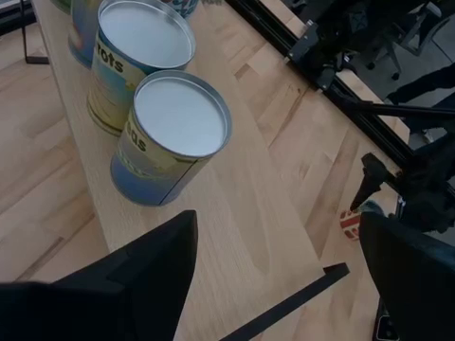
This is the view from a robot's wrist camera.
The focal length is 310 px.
i need the depth for the can @ (x=176, y=132)
Reply in plain English.
Answer: The scene depth at the can @ (x=176, y=132) is 199 mm.
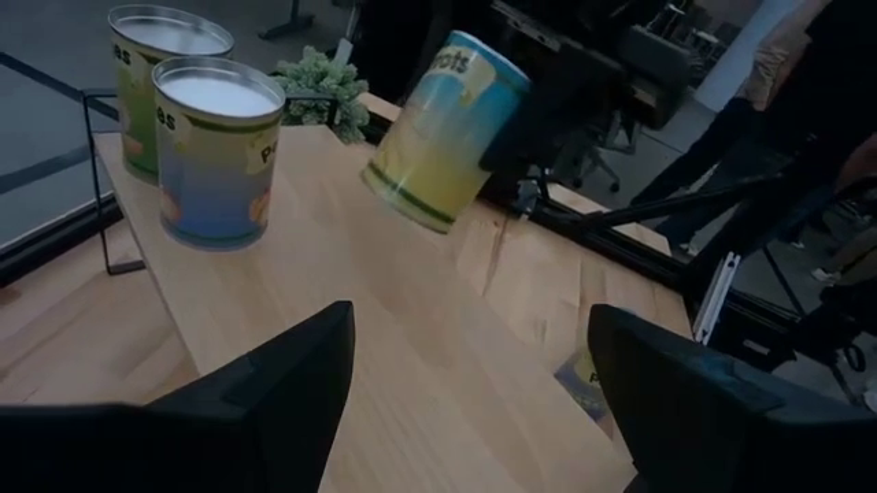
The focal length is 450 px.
i need the depth for the can @ (x=421, y=171)
Reply in plain English.
Answer: The scene depth at the can @ (x=421, y=171) is 261 mm.
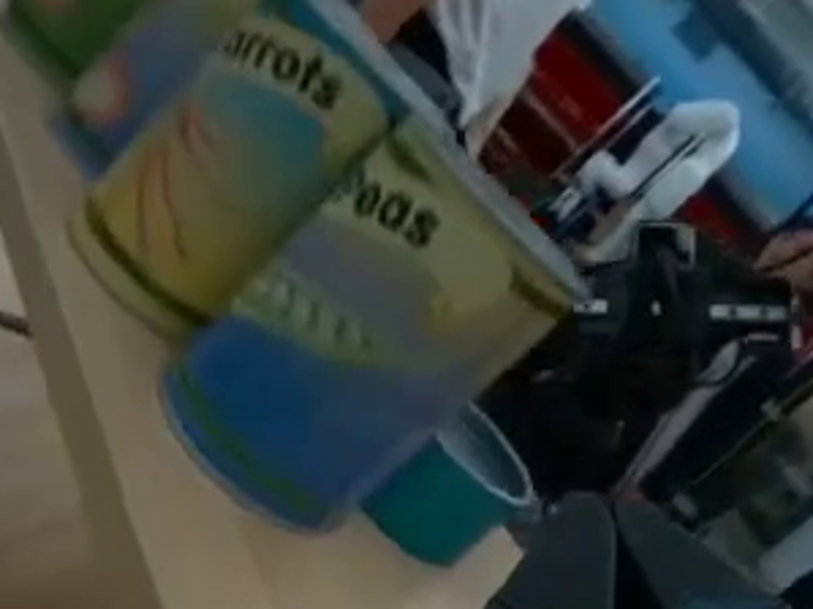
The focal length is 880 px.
i need the depth for the can @ (x=406, y=297)
Reply in plain English.
Answer: The scene depth at the can @ (x=406, y=297) is 203 mm.
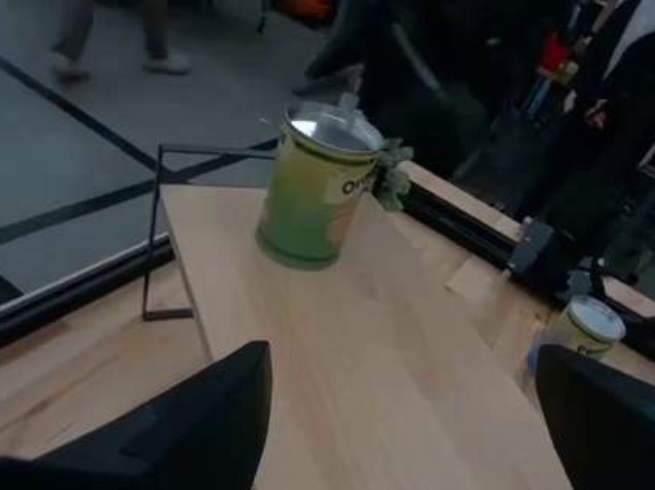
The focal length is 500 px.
i need the depth for the can @ (x=329, y=148)
Reply in plain English.
Answer: The scene depth at the can @ (x=329, y=148) is 311 mm.
